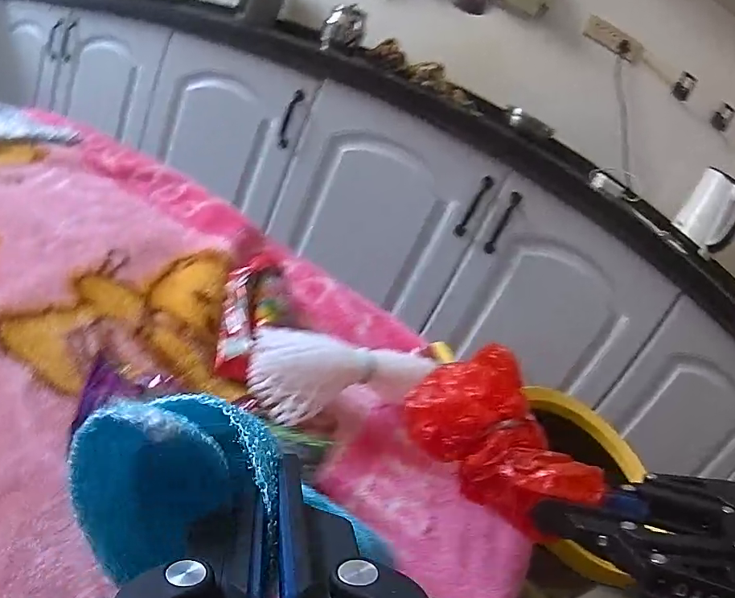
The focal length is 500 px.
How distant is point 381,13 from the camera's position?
1324mm

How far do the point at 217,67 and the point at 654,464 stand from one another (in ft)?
4.150

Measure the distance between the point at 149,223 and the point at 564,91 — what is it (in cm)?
123.6

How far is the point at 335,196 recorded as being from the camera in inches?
38.71

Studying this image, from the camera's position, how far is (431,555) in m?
0.257

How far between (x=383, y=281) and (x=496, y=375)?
0.766m

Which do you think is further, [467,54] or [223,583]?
[467,54]

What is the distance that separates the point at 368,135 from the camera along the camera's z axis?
0.917 m

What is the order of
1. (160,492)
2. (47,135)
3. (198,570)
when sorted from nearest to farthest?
(198,570), (160,492), (47,135)

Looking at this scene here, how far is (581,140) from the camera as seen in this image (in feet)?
4.152

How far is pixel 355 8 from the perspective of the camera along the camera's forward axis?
3.725 ft

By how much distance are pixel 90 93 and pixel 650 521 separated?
140.1cm

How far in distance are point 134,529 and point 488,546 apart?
25.2 cm

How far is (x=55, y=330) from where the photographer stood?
26.4cm

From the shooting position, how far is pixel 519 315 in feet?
3.060

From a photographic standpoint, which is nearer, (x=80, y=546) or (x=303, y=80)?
(x=80, y=546)

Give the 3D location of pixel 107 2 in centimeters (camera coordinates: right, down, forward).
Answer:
(-59.5, -77.8, 96.3)

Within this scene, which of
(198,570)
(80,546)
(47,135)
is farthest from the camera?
(47,135)

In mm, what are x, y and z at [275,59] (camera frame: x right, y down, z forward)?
(-164, -493, 918)

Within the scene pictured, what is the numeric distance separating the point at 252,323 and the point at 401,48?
50.47 inches

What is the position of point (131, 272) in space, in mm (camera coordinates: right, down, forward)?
(-179, -24, 350)

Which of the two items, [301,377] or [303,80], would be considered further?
[303,80]

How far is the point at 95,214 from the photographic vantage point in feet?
1.300
